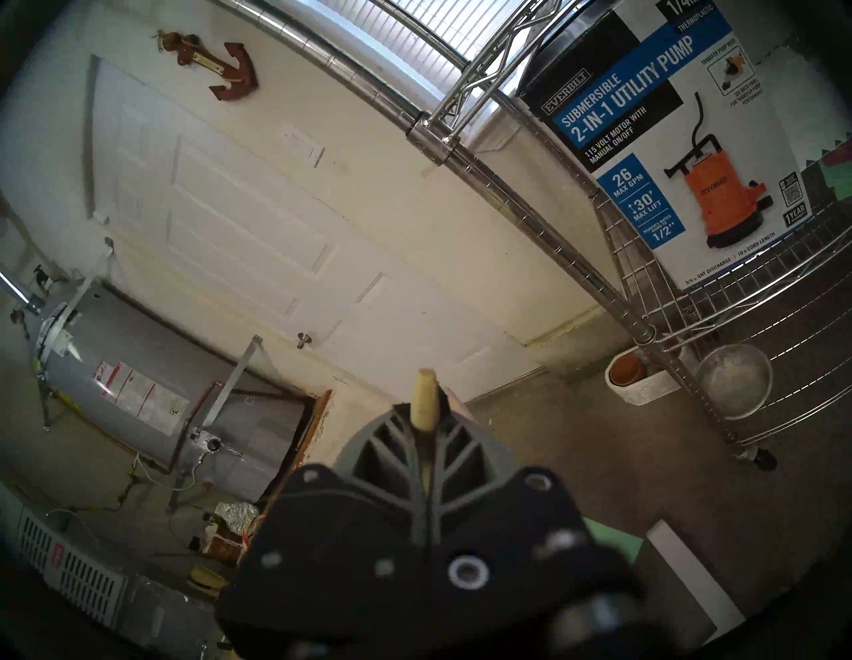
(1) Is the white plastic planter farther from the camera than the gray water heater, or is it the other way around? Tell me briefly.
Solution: The gray water heater.
